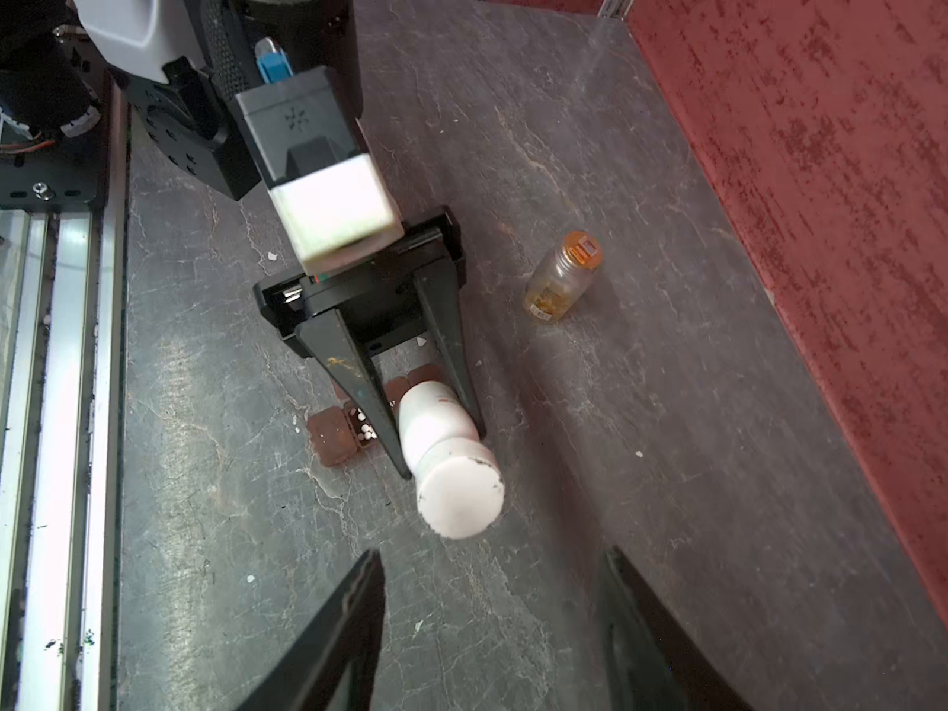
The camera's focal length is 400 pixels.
Q: If the white bottle at (439, 424) and the small amber bottle at (563, 277) were towed in a line straight toward the camera, would the small amber bottle at (563, 277) be in front?
A: No
Q: If the two were slid sideways, each keeping its distance from the camera, until they overlapped in the picture, which of the small amber bottle at (563, 277) or the white cap at (460, 495) would be partly hidden?
A: The small amber bottle
Q: If y coordinates were measured upward from the bottom edge of the photo, which of the small amber bottle at (563, 277) or the white cap at (460, 495) would have the larger y?
A: The small amber bottle
